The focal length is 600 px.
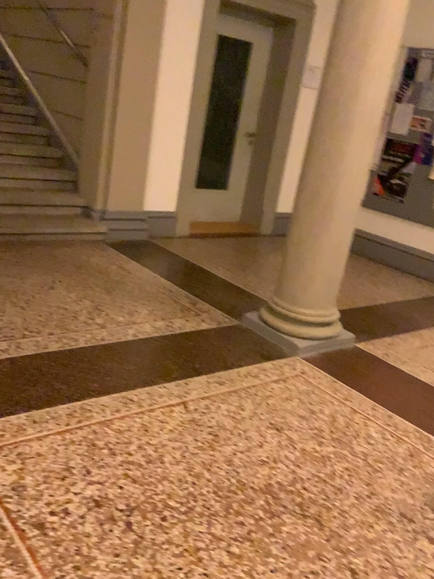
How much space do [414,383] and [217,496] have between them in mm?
1744

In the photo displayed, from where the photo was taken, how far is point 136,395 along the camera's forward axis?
9.16ft

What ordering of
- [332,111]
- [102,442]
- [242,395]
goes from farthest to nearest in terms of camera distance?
[332,111], [242,395], [102,442]

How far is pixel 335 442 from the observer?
2.70m

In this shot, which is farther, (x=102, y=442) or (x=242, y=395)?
(x=242, y=395)

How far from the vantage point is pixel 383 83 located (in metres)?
3.31

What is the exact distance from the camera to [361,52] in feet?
10.6

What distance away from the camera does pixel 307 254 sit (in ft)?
11.8

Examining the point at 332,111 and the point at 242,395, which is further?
the point at 332,111

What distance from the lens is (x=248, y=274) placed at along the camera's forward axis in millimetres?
4976

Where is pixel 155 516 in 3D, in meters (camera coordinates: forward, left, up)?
(2.03, 0.21, -0.77)

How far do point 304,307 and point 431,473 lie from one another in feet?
4.46

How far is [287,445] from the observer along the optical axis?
2.60 metres

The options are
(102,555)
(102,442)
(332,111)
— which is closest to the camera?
(102,555)

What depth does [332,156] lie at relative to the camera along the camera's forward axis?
134 inches

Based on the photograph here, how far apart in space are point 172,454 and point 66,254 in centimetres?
270

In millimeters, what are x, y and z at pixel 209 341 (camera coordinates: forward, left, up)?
(3537, 45, -309)

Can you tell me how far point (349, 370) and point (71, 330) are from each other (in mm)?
1623

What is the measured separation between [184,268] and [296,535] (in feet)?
9.95

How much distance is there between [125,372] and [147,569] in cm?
129

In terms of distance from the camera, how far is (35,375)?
9.20 ft

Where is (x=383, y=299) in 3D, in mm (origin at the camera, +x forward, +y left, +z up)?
(4962, -1375, -84)
